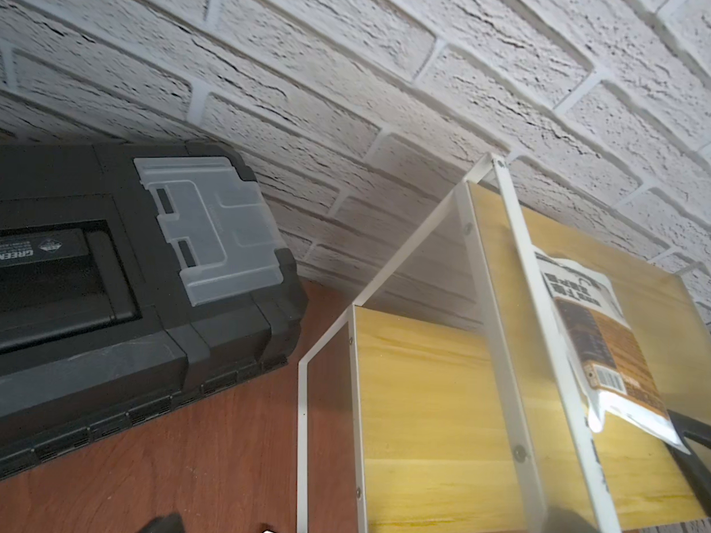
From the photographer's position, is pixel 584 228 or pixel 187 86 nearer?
pixel 187 86

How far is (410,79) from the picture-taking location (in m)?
0.370

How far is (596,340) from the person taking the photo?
200mm

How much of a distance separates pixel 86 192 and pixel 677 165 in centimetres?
57.5

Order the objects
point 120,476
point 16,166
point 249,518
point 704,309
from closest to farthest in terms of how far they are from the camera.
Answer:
1. point 16,166
2. point 120,476
3. point 249,518
4. point 704,309

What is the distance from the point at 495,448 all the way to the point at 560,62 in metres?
0.346

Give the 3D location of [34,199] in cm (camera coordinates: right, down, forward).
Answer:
(-22.4, -4.2, 28.4)

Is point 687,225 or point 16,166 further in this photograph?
point 687,225

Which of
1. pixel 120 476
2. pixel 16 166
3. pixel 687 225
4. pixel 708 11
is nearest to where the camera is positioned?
pixel 16 166

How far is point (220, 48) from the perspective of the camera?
358mm

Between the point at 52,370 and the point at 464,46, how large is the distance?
38.1 centimetres

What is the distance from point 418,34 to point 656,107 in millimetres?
243

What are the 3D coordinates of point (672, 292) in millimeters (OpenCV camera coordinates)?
(298, 24, 353)

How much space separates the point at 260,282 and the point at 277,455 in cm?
22.0

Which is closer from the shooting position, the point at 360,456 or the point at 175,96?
the point at 360,456

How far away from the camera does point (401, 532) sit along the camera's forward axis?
29.4 centimetres

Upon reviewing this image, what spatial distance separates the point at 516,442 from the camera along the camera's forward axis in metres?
0.180

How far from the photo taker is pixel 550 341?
7.03 inches

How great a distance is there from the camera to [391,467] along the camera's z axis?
1.041ft

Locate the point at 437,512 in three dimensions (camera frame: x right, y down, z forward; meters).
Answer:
(0.072, 0.201, 0.316)

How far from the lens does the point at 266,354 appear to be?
358mm

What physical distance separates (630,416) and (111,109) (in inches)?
19.19

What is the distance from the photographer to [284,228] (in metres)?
0.528
